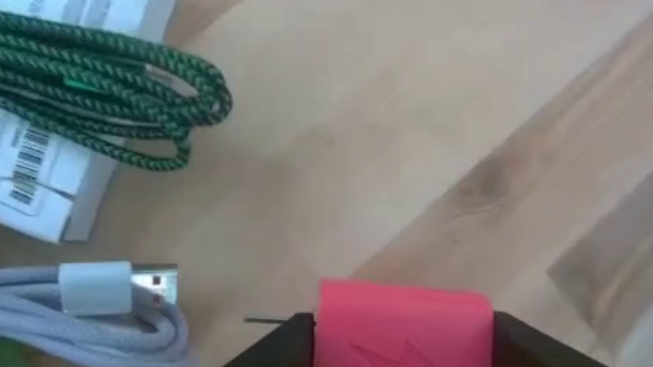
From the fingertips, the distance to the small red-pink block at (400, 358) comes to 1.0 cm.
